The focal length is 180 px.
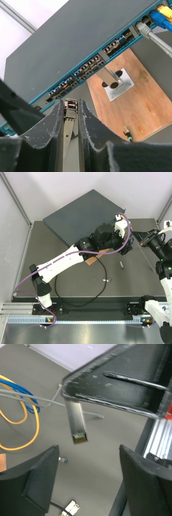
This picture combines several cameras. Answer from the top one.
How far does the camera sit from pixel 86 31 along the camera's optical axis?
1.245ft

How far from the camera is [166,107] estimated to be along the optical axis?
0.50 metres

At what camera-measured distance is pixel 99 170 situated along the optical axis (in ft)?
0.18

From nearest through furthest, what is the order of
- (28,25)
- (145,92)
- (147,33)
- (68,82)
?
(147,33), (68,82), (145,92), (28,25)

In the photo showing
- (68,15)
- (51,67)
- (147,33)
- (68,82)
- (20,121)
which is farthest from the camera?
(68,15)

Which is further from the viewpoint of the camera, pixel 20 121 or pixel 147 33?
pixel 147 33

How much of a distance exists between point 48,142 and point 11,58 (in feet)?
1.88

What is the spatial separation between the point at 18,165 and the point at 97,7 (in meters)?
0.41

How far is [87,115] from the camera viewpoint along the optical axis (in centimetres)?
10.5

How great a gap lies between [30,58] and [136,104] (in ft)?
1.11

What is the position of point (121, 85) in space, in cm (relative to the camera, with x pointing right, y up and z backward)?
(12.1, 0.3, -63.9)

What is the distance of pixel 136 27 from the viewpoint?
0.32 meters

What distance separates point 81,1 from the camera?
469 millimetres

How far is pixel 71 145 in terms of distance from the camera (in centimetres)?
66.9

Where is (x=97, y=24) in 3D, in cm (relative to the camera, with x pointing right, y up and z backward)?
(2.4, 12.5, -36.7)

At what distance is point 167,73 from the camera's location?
22.11 inches

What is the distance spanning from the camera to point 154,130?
1.606 ft

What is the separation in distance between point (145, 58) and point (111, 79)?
16.6cm

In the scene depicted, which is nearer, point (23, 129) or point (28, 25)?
point (23, 129)

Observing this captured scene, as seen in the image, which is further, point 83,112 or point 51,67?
point 51,67

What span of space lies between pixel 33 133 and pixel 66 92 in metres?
0.28

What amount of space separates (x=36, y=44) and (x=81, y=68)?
0.748 ft

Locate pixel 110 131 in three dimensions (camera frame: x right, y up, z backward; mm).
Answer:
(11, -21, -86)
